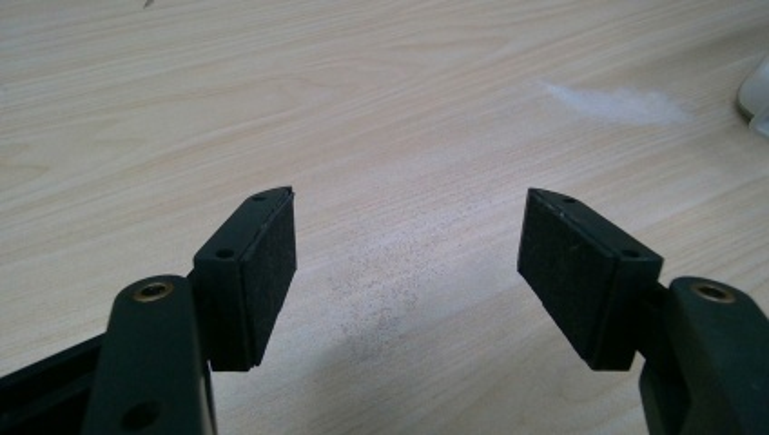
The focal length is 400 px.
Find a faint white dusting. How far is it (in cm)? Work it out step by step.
Location: (626, 106)
Opposite edges: (563, 102), (681, 110)
Size in pixels = √((681 − 563)² + (110 − 102)²) = 118 px
Real size ≈ 5.5 cm
Depth = focal length × real size ÷ size in pixels = 400 × 5.5 ÷ 118 = 18.6 cm
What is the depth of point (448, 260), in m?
0.143
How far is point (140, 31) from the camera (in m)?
0.243
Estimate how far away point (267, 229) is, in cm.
8.5
